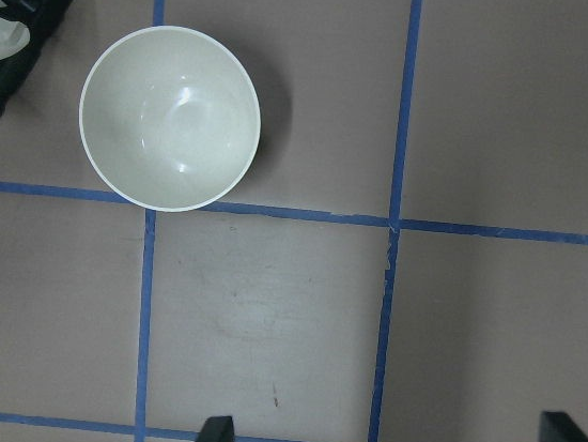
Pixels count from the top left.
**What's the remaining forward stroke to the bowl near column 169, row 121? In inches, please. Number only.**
13.4

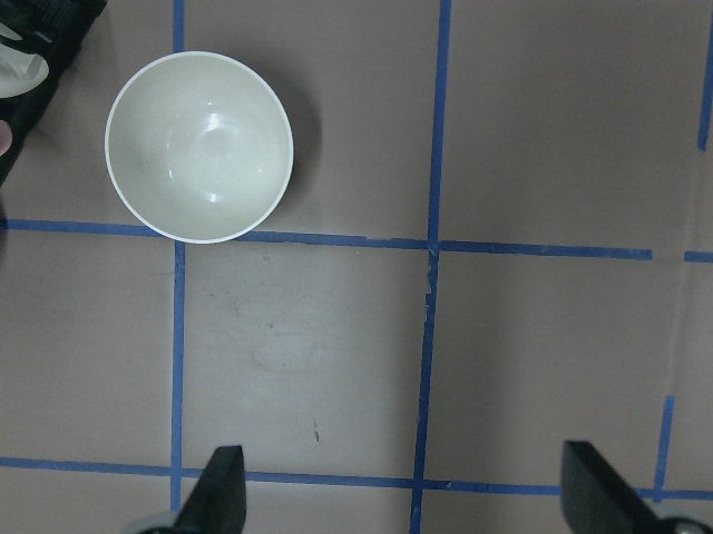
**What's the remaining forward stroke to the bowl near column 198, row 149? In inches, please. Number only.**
12.3

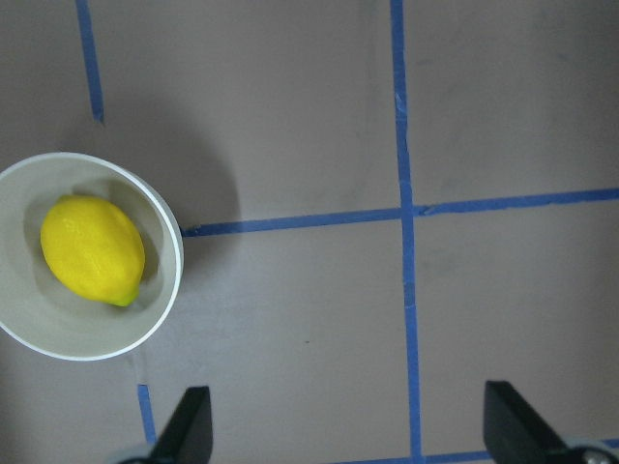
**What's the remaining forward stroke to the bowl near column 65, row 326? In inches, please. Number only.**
7.5

